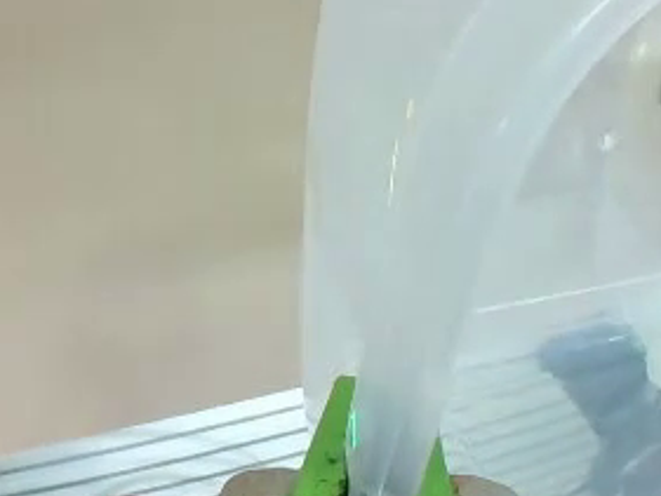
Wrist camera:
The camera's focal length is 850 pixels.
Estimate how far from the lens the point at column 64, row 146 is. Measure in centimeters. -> Depth: 34.1 cm.
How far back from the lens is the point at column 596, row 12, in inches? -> About 3.6 in.
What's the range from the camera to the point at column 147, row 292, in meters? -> Maybe 0.398 m.
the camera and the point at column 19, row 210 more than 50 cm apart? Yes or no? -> No
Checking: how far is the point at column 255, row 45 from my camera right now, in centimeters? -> The camera is 34.5 cm from the point at column 255, row 45.
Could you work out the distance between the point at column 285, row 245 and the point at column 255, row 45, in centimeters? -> Straight line: 10.5 cm.
